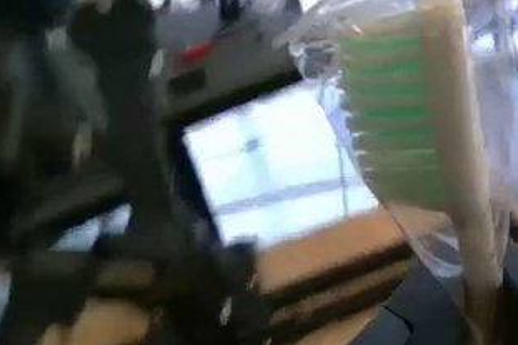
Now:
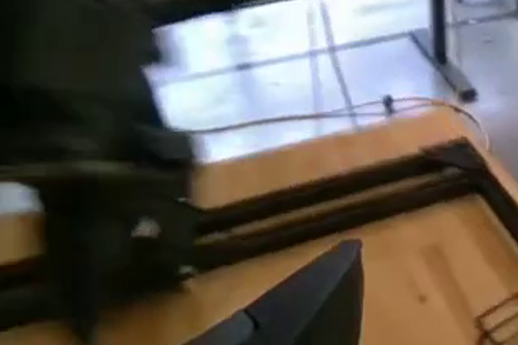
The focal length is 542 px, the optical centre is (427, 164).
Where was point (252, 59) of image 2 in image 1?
[264, 135]
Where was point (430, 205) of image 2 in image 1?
hidden
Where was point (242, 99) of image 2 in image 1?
[258, 174]
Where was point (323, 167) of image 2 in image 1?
[372, 238]
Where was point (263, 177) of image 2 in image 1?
[318, 252]
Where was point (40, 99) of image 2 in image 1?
moved
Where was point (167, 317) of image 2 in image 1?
out of view
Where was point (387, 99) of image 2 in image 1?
hidden
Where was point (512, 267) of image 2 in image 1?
out of view
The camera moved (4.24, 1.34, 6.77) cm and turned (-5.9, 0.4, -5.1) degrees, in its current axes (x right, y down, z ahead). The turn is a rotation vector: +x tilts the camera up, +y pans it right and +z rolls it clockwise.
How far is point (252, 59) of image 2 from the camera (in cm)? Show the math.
Same point in image 1: (264, 135)
Lens distortion: small
Without the rotation = (264, 135) rotated by (5.9, -0.4, 5.1) degrees = (264, 64)
Disparity in x = 264 - 252 = 12 px
Pixels from centre = 264 - 427 = -163 px
Depth = (focal length · move right - pixels from centre · move ahead) / disparity = (542 · 4.24 - (-163) · 6.77) / 12 = (2298.08 - (-1103.51)) / 12 = 3401.59 / 12 = 283.5 cm
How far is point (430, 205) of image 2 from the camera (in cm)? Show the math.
Same point in image 1: hidden, so can't triangulate
Depth by eye ≈ 59.6 cm
